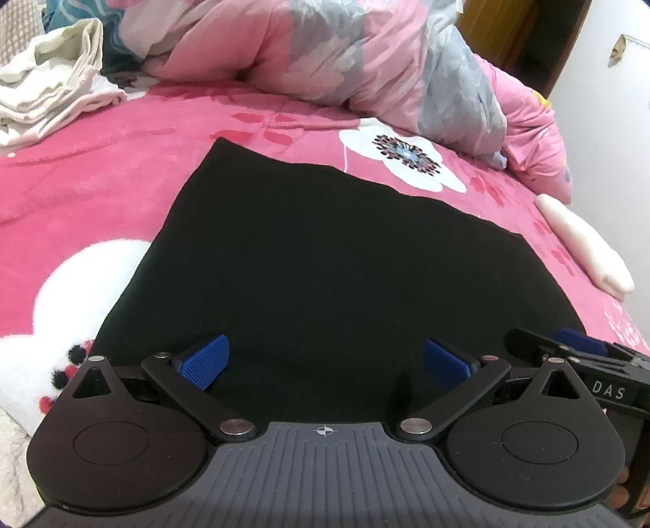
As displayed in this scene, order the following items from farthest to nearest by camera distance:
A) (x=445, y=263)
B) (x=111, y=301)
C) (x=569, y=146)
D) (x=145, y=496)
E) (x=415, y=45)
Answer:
(x=569, y=146) > (x=415, y=45) > (x=445, y=263) > (x=111, y=301) > (x=145, y=496)

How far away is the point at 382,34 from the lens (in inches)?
15.94

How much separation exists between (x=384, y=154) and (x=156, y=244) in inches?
15.48

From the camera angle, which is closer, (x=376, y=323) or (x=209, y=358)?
(x=209, y=358)

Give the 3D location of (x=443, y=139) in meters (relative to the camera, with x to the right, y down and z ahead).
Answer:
(0.263, -0.287, 0.601)

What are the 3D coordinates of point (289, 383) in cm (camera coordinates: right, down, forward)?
(-1.8, 5.9, 14.7)

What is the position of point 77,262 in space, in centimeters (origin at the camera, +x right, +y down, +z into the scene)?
(-15.8, -0.3, 14.6)

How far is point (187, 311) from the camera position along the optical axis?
0.150 meters

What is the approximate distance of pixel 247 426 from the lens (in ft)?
0.197

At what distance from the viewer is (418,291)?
0.232 metres

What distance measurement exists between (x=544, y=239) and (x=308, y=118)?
509 millimetres

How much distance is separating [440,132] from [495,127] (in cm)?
13.6

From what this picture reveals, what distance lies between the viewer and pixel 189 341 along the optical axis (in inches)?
5.49

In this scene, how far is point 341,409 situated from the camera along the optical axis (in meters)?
0.146

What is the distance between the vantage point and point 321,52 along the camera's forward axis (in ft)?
1.312

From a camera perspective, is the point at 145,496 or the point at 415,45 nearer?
the point at 145,496

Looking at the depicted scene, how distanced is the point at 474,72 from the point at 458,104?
0.339 ft

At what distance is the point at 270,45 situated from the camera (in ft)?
1.249

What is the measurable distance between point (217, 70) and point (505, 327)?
55.7 centimetres

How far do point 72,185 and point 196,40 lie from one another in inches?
12.61

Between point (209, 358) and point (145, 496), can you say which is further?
point (209, 358)

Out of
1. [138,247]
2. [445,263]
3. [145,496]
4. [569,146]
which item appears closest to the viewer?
[145,496]

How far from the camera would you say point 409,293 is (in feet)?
0.744
